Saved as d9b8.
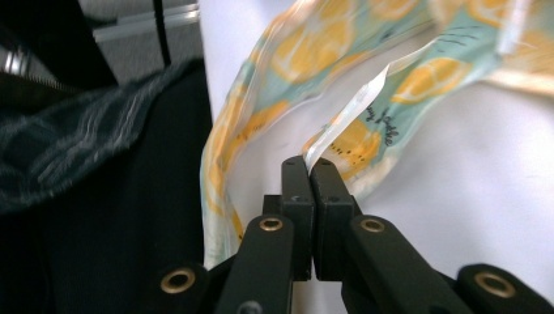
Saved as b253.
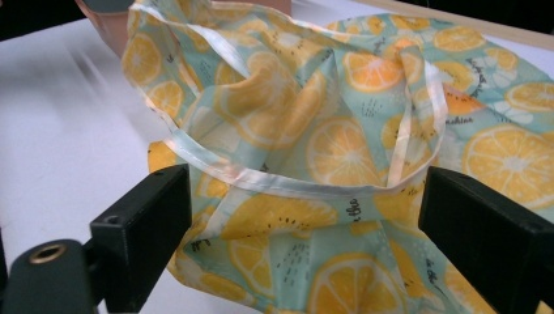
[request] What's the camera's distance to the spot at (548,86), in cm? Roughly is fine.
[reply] 24 centimetres
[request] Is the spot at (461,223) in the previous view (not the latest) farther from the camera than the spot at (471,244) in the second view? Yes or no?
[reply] Yes
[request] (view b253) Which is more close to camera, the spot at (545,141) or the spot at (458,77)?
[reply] The spot at (545,141)
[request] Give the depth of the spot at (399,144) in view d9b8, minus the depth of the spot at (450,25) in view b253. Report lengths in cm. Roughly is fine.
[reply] -21 centimetres
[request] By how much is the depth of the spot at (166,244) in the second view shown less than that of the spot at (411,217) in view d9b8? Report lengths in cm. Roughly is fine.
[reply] 4 centimetres
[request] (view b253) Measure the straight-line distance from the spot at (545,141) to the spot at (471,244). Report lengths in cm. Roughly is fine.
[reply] 18 centimetres
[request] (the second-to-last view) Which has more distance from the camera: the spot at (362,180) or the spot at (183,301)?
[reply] The spot at (362,180)
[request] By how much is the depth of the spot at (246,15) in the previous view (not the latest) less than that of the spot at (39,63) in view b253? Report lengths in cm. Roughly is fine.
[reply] 21 centimetres
